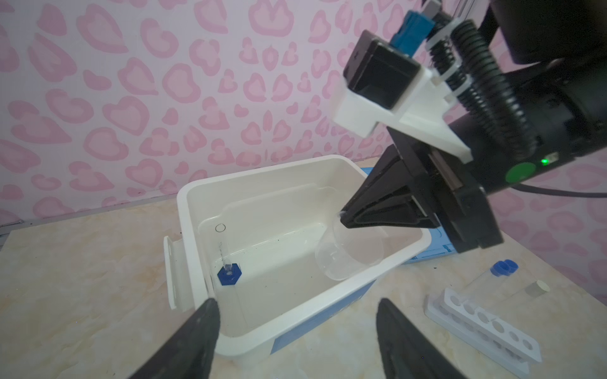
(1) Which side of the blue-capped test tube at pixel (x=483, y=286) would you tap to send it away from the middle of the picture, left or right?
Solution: left
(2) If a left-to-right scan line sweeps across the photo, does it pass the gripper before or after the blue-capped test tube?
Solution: before
